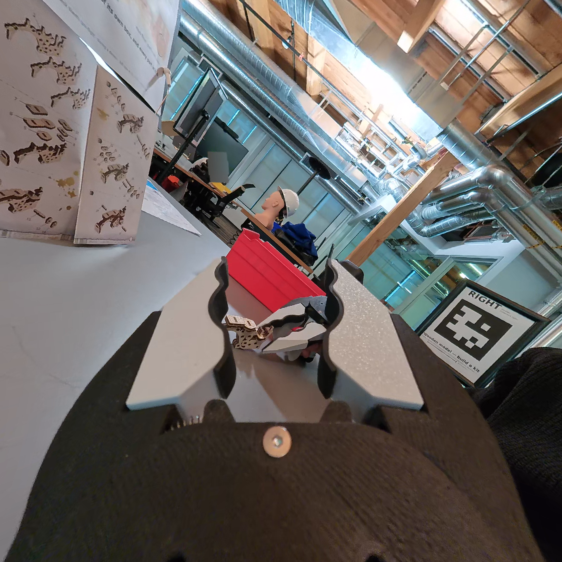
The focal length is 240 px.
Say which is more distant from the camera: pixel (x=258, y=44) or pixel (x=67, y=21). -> The more distant is pixel (x=258, y=44).
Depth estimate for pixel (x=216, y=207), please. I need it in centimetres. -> Roughly 384.8 cm.
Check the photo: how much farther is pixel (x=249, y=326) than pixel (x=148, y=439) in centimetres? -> I'd say 24.8 cm.
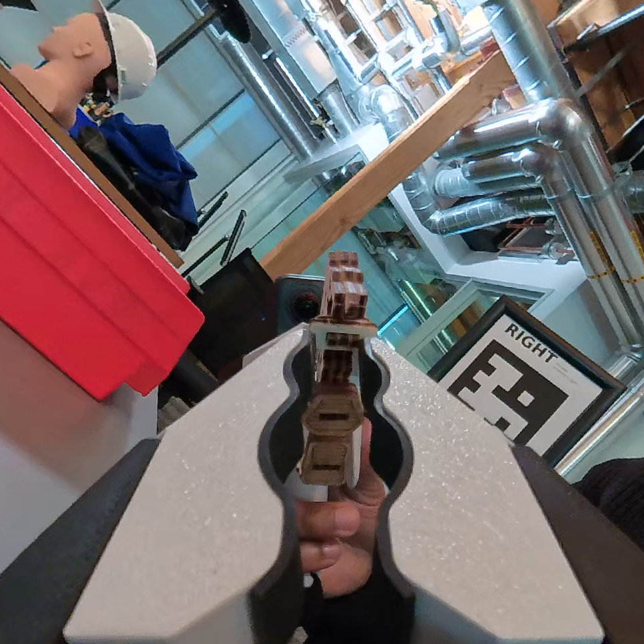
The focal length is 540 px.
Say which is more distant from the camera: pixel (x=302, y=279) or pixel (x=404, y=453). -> The more distant is pixel (x=302, y=279).
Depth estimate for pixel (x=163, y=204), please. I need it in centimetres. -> Roughly 171.7 cm.
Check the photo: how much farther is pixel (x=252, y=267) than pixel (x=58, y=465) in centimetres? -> I'd say 246.5 cm.
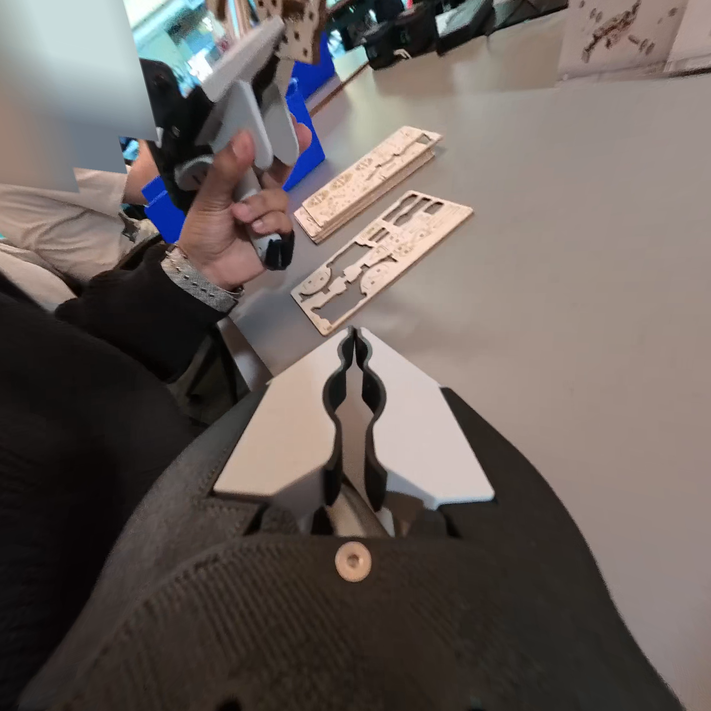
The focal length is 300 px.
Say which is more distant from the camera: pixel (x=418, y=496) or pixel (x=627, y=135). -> The more distant is pixel (x=627, y=135).
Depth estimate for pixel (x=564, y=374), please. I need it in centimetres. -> Roughly 15.3 cm.
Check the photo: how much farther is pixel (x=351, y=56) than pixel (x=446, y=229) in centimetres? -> I'd say 58.5 cm.
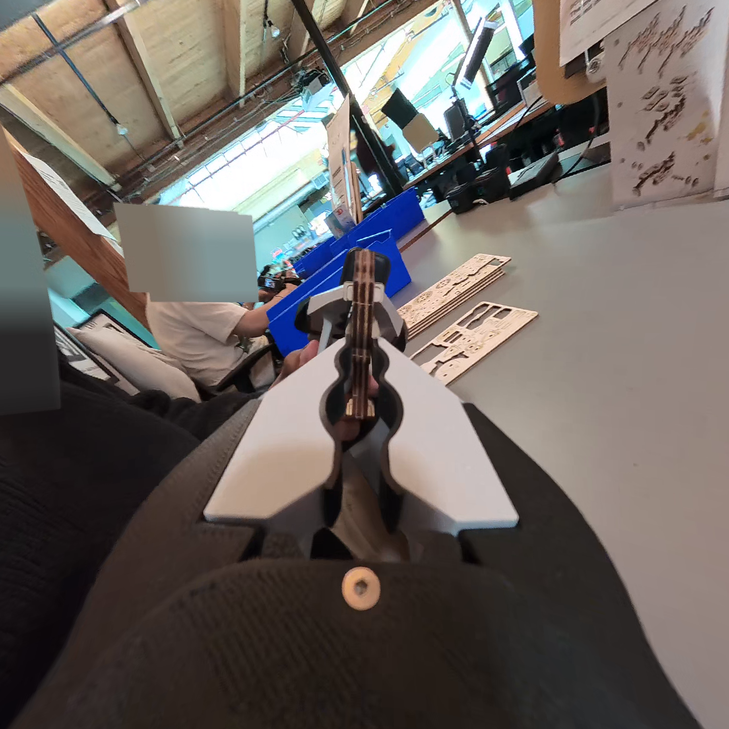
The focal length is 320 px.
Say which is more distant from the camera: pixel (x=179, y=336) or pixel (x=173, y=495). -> The more distant is pixel (x=179, y=336).
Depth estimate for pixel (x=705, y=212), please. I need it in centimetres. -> Roughly 27.8 cm.
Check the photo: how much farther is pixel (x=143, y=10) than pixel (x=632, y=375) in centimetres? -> I'd say 285.0 cm.
